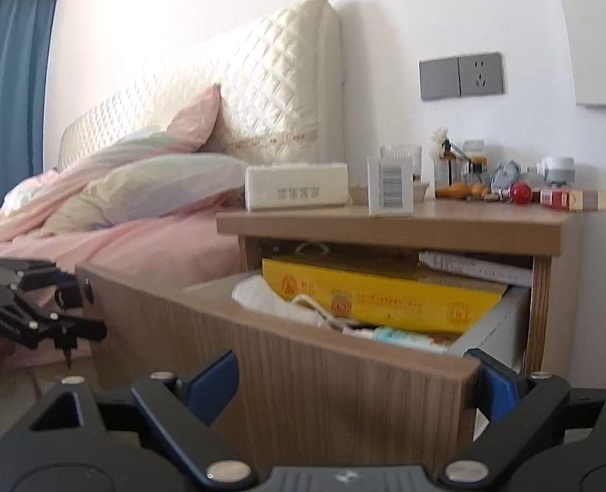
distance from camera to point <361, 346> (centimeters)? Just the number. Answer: 12.8
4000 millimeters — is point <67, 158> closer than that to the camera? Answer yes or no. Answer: Yes
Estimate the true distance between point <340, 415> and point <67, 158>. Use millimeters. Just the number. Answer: 2114
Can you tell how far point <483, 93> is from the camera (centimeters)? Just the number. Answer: 68.5
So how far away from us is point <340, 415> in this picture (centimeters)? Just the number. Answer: 13.3
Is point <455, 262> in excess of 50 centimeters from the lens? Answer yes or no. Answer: No
